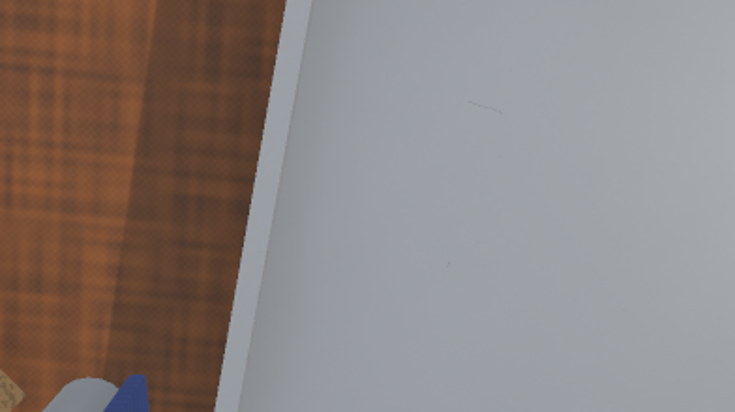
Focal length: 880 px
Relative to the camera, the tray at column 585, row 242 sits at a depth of 17.9 cm.
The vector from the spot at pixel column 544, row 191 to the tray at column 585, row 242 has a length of 1.4 cm.
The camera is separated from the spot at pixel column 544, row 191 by 17.7 cm.
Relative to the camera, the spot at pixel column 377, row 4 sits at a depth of 17.0 cm.
